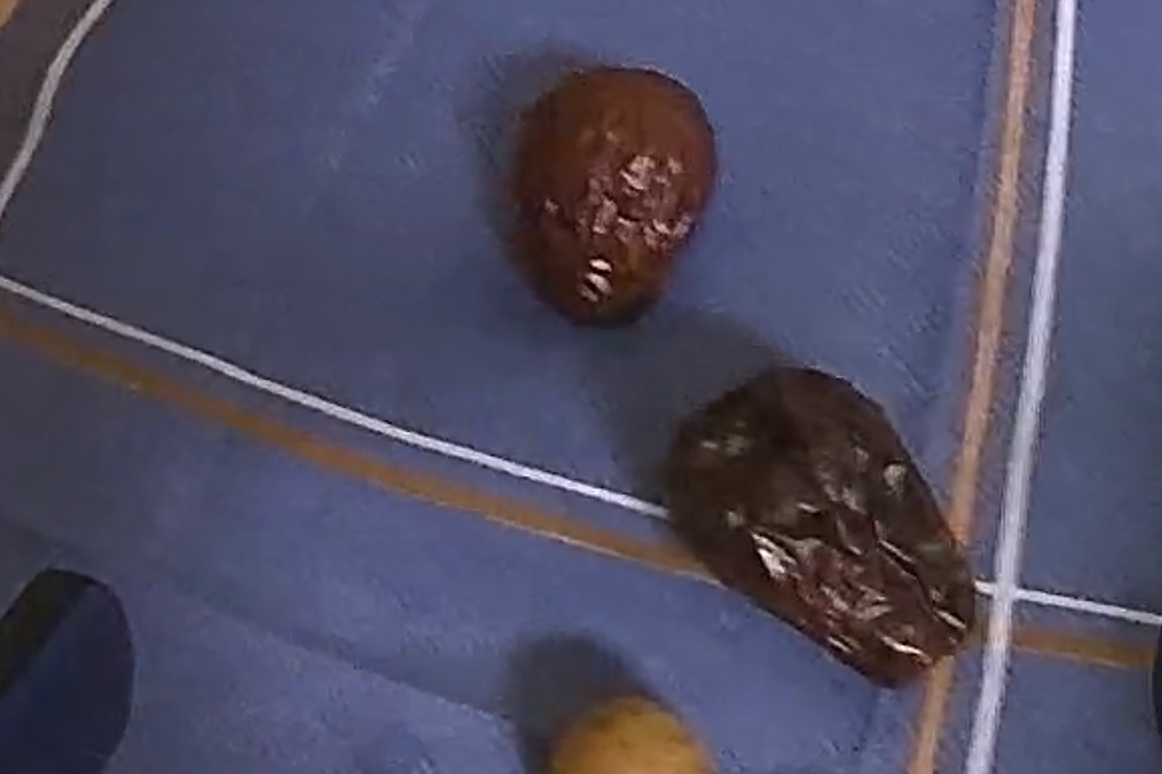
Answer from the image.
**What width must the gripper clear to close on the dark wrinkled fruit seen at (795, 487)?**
Approximately 3 centimetres

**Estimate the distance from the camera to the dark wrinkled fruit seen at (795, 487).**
Approximately 18 centimetres

